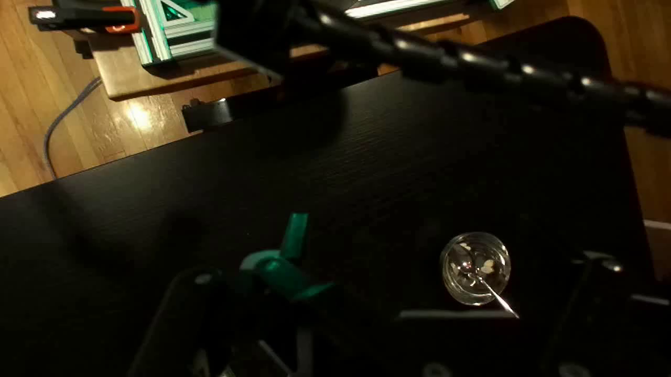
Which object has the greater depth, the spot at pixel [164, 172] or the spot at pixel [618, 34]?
spot at pixel [618, 34]
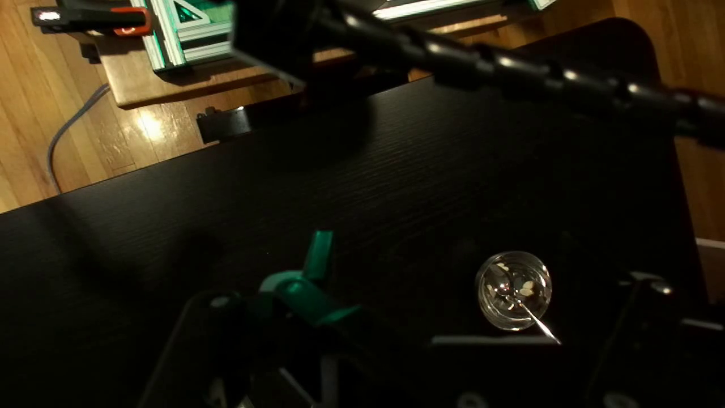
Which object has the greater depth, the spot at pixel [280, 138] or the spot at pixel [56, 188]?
spot at pixel [56, 188]
